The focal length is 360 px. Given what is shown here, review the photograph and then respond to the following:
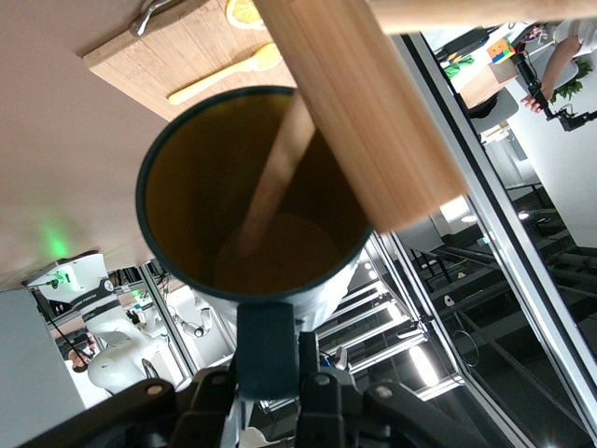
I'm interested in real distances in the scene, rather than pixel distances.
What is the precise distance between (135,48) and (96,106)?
5.15 inches

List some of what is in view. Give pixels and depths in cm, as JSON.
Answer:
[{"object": "thin peg", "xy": [276, 178], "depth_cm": 12.4}]

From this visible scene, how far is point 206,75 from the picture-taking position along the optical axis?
492 mm

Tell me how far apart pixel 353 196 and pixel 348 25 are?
8.2 cm

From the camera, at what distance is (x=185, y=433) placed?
0.087 metres

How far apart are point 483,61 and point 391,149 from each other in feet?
4.891

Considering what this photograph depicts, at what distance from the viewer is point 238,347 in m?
0.113

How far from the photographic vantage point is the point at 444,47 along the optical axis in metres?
0.939

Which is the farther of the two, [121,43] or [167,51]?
[167,51]

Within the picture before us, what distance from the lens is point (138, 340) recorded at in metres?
1.119

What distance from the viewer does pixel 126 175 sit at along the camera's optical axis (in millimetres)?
712

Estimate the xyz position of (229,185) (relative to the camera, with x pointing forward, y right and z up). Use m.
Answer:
(0.166, -0.033, 0.020)

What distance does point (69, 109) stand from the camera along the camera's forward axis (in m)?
0.447

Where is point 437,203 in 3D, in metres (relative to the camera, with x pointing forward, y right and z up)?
(0.078, 0.030, 0.005)

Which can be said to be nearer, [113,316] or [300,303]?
[300,303]

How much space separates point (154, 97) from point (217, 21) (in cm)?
14.2

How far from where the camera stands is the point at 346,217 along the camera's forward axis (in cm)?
16.9

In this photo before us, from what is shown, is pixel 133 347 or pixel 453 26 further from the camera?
pixel 133 347
